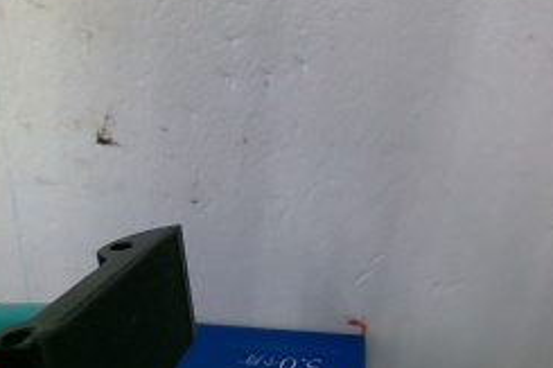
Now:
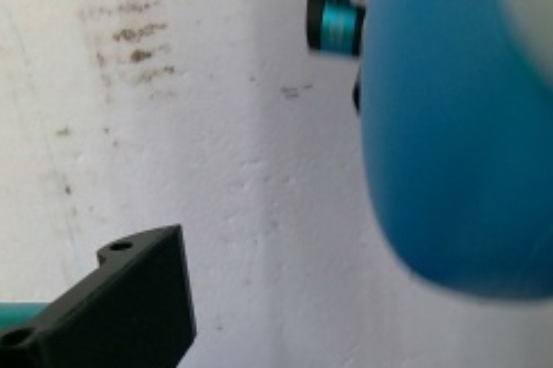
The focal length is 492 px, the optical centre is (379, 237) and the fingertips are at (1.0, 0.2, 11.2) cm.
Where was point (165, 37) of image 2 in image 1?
out of view
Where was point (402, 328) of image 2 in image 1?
[443, 243]
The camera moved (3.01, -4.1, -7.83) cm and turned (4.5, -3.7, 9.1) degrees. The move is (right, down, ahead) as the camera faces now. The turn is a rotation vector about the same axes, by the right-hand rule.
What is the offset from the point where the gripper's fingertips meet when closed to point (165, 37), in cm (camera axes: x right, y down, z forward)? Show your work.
Same point in image 1: out of view, so can't triangulate
Depth by eye: about 25.4 cm
Right of the camera = (x - centre x) * depth / focal length = (165 - 379) * 25.4 / 492 = -11.0 cm
Down from the camera = (y - centre y) * depth / focal length = (37 - 237) * 25.4 / 492 = -10.3 cm
Offset = (right, down, depth) - fingertips = (-11.0, -10.3, 25.4) - (1.0, 0.2, 11.2) = (-12.0, -10.5, 14.2) cm
Between the fingers? no
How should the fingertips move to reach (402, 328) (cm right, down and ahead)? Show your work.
Same point in image 1: (443, 243)
Lens distortion: small
Without the rotation = (443, 243) rotated by (-4.5, 3.7, -9.1) degrees = (479, 269)
Shift in x = 479 - 402 = 77 px
Pixels from centre = 479 - 379 = 100 px
Depth = (focal length * move right - pixels from centre * move ahead) / shift = (492 * 3.01 - 100 * (-7.83)) / 77 = (1480.92 - (-783)) / 77 = 2263.92 / 77 = 29.4 cm
Right of the camera = (x - centre x) * depth / focal length = (402 - 379) * 29.4 / 492 = 1.4 cm
Down from the camera = (y - centre y) * depth / focal length = (328 - 237) * 29.4 / 492 = 5.4 cm
Offset = (right, down, depth) - fingertips = (1.4, 5.4, 29.4) - (1.0, 0.2, 11.2) = (0.4, 5.2, 18.2) cm
Between the fingers? no
